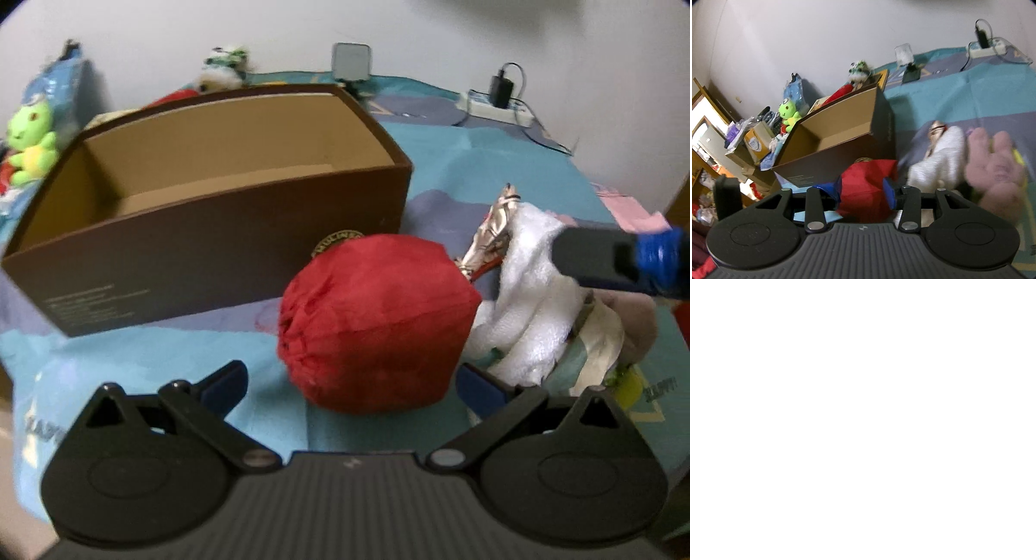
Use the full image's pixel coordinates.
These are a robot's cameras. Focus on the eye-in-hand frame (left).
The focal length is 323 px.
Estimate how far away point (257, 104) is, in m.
0.292
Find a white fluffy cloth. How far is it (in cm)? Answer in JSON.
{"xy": [530, 297], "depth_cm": 18.3}
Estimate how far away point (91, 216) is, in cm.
26.8
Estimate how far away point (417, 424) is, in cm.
19.9
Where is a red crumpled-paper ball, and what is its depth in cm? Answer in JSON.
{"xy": [375, 323], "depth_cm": 14.2}
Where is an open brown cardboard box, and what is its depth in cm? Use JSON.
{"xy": [216, 241], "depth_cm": 17.4}
